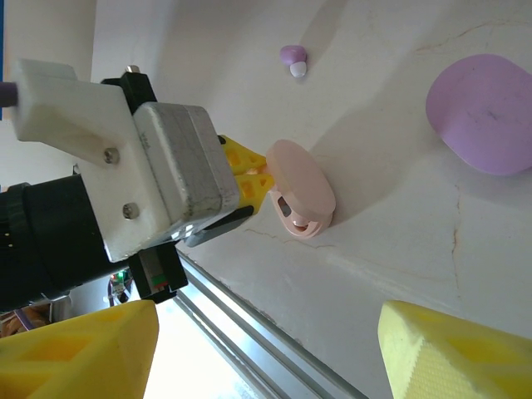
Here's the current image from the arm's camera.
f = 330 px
Along the gripper's pointing direction, how far is the fingertip plane from the closed purple case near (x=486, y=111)? Report lengths in mm. No need to be exact. Answer in a sentence. -> Counting only the direction the gripper points, the closed purple case is ahead of the jaw tips by 75 mm.
To point the jaws dead-on at the closed purple case, how much should they move horizontally and vertically in the gripper's frame? Report lengths in mm. No need to be exact. Answer in a sentence. -> To face the closed purple case head-on, the hand should translate 95 mm right and 43 mm up.
